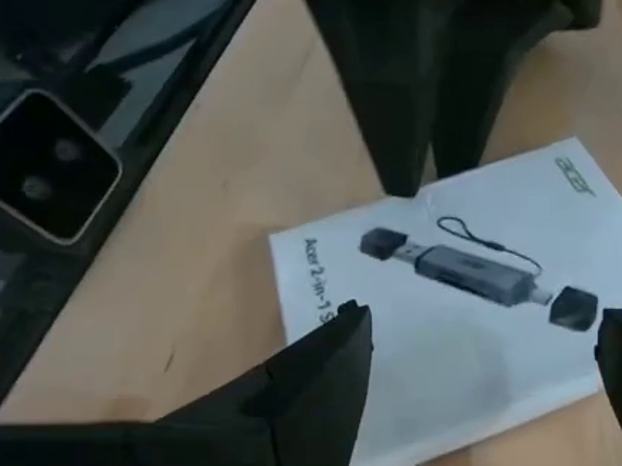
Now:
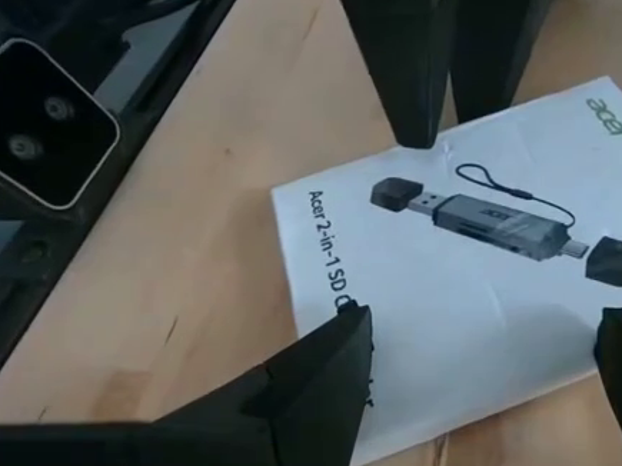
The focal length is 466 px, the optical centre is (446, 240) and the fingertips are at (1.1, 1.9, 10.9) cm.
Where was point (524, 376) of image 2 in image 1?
[492, 414]
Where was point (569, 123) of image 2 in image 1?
[538, 180]
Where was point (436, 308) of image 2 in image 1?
[415, 351]
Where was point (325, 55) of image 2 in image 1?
[314, 98]
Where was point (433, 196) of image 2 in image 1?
[416, 246]
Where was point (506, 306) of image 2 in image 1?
[478, 349]
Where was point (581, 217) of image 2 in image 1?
[546, 268]
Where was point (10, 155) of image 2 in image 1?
[22, 195]
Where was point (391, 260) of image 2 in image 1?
[375, 306]
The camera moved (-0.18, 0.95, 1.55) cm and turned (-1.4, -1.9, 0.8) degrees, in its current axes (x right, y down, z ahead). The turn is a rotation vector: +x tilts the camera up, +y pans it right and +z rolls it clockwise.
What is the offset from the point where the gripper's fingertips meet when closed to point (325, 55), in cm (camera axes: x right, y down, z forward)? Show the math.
In image 1: (314, 98)
Lens distortion: small
Corrected for the turn = (314, 98) rotated by (1.4, 1.9, -0.8) degrees = (328, 89)
Shift in y = 89 - 55 = 34 px
Pixels from centre = 89 - 240 = -151 px
Depth = (focal length * move down - pixels from centre * move ahead) / shift = (466 * 0.95 - (-151) * 1.55) / 34 = (442.7 - (-234.05)) / 34 = 676.75 / 34 = 19.9 cm
Right of the camera = (x - centre x) * depth / focal length = (325 - 446) * 19.9 / 466 = -5.2 cm
Down from the camera = (y - centre y) * depth / focal length = (55 - 240) * 19.9 / 466 = -7.9 cm
From the fingertips = (right, down, depth) - fingertips = (-5.2, -7.9, 19.9) - (1.1, 1.9, 10.9) = (-6.3, -9.8, 9.0) cm
Is that point where the fingertips would close? no
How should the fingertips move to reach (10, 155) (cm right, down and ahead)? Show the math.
In image 1: (22, 195)
Lens distortion: small
Corrected for the turn = (22, 195) rotated by (1.4, 1.9, -0.8) degrees = (48, 191)
Shift in x = 48 - 10 = 38 px
Pixels from centre = 48 - 446 = -398 px
Depth = (focal length * move right - pixels from centre * move ahead) / shift = (466 * (-0.18) - (-398) * 1.55) / 38 = (-83.88 - (-616.9)) / 38 = 533.02 / 38 = 14.0 cm
Right of the camera ~ -13.3 cm
Down from the camera ~ -2.6 cm
From the fingertips = (right, down, depth) - fingertips = (-13.3, -2.6, 14.0) - (1.1, 1.9, 10.9) = (-14.4, -4.5, 3.1) cm
Is that point where the fingertips would close? no
